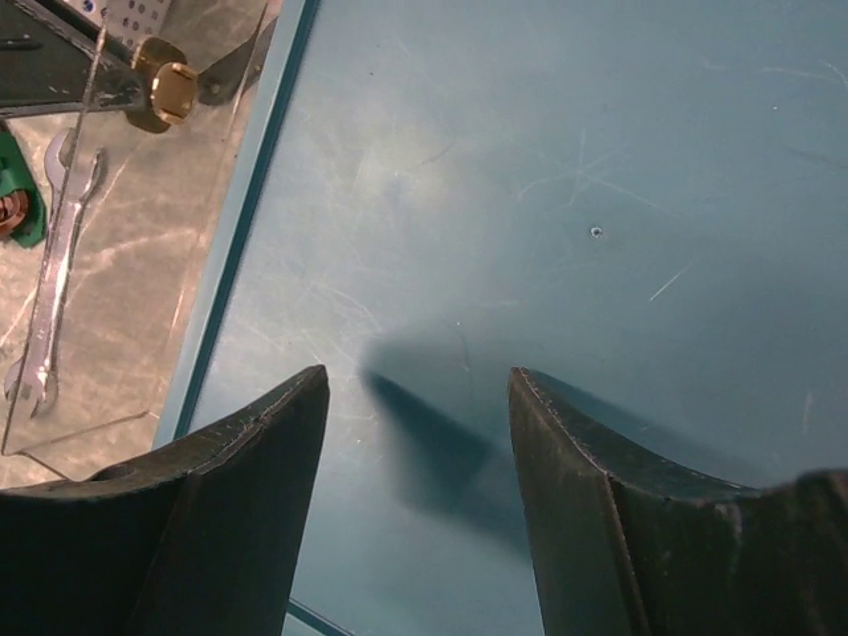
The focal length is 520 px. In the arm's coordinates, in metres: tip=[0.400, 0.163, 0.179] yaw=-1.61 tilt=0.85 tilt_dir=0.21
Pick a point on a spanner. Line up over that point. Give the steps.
Spanner: pixel (31, 374)
Spot straight below the gripper: (426, 373)
Offset right in the image ≈ -0.380 m
Offset up in the image ≈ -0.046 m
Image right, in the arm's axes = (cos(yaw), sin(yaw)) = (cos(-1.61), sin(-1.61)) = (-0.039, -0.999)
Image up, in the arm's axes = (-sin(yaw), cos(yaw)) = (0.999, -0.039)
Move = offset right × image right + offset up × image up = -0.380 × (-0.039, -0.999) + (-0.046) × (0.999, -0.039) = (-0.031, 0.381) m
Target = tip + move = (0.400, 0.163) + (-0.031, 0.381) = (0.369, 0.544) m
Length of the move = √((-0.031)² + 0.381²) = 0.382 m
Already lined up (within 0.02 m)? 0.382 ≥ 0.02, so no
